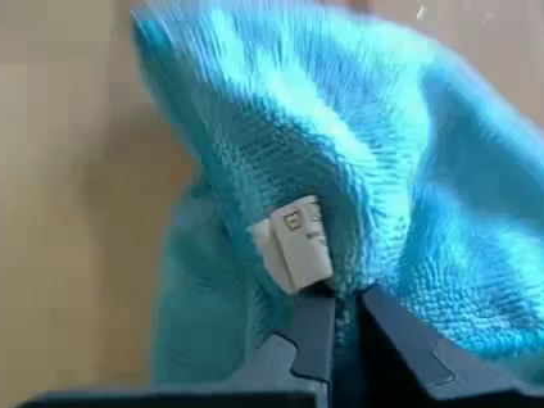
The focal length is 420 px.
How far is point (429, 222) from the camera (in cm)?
12.1
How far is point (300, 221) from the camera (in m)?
0.10
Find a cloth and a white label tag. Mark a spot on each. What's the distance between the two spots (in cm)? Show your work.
Cloth: at (345, 277), depth ≈ 9.8 cm
White label tag: at (298, 244), depth ≈ 10.0 cm
Difference in the image plane ≈ 1.4 cm
Depth difference = 10.0 - 9.8 = 0.2 cm
Straight-line distance = sqrt(difference in the image plane^2 + depth difference^2) = sqrt(1.4^2 + 0.2^2) = 1.4 cm
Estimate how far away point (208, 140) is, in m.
0.11
